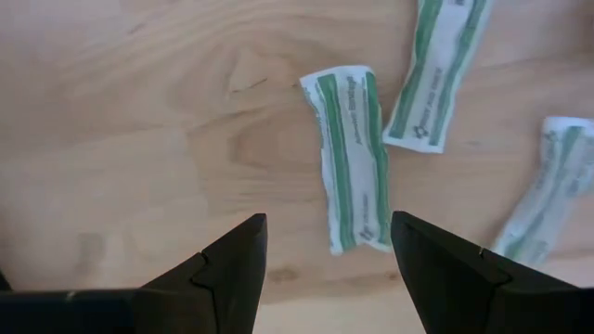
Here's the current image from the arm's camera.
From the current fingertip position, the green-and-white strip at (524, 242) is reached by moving 9.7 cm right, 2.6 cm down and 2.6 cm forward.
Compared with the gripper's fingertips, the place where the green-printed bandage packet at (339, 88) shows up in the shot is higher.
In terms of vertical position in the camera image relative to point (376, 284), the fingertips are further up.
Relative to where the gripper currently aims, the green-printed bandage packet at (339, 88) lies 0.6 cm right and 4.5 cm up.
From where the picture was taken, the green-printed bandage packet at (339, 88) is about 12.2 cm away.
